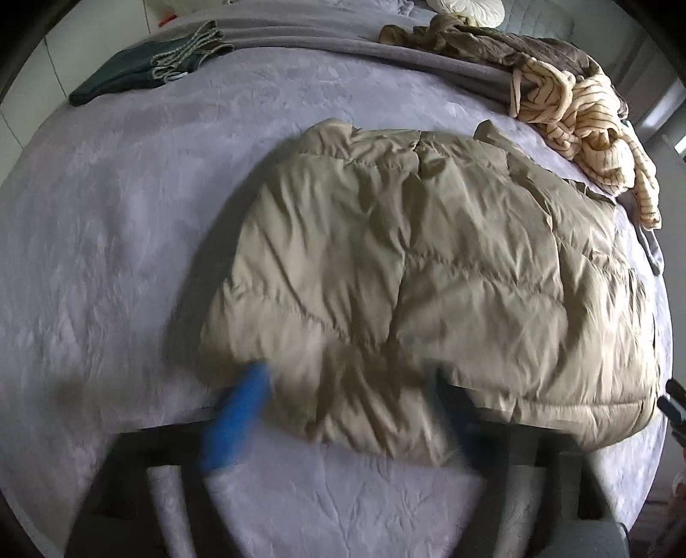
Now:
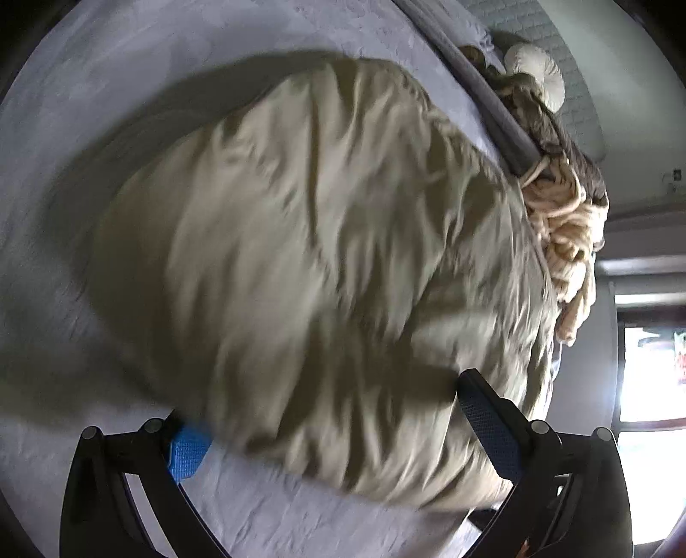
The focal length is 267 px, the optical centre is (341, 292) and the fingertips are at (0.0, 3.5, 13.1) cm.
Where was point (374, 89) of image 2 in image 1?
[295, 184]
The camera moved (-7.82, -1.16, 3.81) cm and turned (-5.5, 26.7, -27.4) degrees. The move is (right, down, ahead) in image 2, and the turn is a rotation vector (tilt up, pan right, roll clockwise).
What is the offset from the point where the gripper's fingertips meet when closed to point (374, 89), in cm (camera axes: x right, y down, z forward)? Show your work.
Same point in image 1: (295, 184)
Lens distortion: significant, but it mostly cancels in the depth
Without the rotation = (295, 184) rotated by (5.5, -26.7, 27.4) degrees = (225, 88)
Parallax in x = 225 - 374 = -149 px
Pixels from centre = 225 - 341 = -116 px
Depth = (focal length × move right - pixels from centre × move ahead) / parallax = (267 × (-7.82) - (-116) × 3.81) / (-149) = (-2087.94 - (-441.96)) / (-149) = -1645.98 / (-149) = 11.0 cm
Right of the camera ≈ 1.7 cm
Down from the camera ≈ -10.8 cm
From the fingertips = (right, down, depth) - fingertips = (1.7, -10.8, 11.0) - (0.0, 3.5, 13.1) = (1.7, -14.3, -2.1) cm
Is that point where the fingertips would close? no
